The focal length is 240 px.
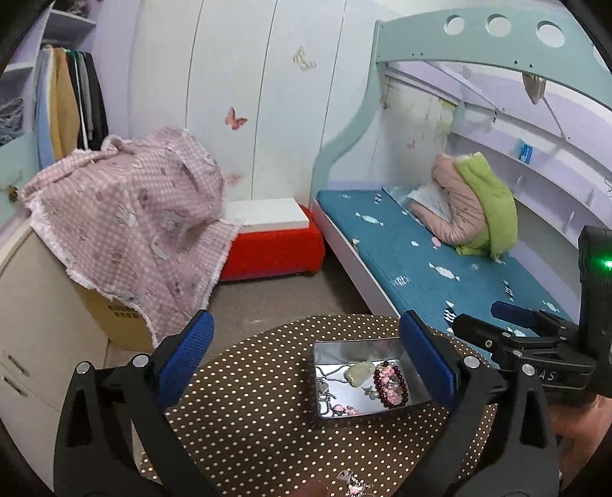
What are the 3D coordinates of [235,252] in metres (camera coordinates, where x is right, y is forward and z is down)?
(-0.362, 1.164, 0.030)

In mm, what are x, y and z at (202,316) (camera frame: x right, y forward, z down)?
(-50, 101, 34)

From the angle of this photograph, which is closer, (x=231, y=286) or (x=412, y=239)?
(x=412, y=239)

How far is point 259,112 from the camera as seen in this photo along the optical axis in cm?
112.0

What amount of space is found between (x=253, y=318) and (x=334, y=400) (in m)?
0.972

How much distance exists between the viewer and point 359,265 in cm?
102.1

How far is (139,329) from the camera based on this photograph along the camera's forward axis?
0.751 meters

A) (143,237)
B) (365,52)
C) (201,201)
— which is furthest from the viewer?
(365,52)

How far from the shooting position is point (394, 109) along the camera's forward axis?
130.6 cm

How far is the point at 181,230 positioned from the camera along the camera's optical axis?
2.648 ft

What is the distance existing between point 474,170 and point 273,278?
1371 millimetres

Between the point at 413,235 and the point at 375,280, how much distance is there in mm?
465

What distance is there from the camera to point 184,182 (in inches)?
31.79

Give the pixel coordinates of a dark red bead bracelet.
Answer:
[390, 384]

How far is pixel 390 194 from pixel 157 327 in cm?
160.0

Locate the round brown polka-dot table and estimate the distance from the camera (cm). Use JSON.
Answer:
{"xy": [259, 420], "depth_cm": 21.8}

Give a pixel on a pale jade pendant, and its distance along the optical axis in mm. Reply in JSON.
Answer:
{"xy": [360, 371], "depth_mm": 280}

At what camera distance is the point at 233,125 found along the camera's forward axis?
1.121 meters

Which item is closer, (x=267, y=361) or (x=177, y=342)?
(x=177, y=342)

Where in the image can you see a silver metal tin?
(416, 382)

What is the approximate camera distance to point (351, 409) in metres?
0.238
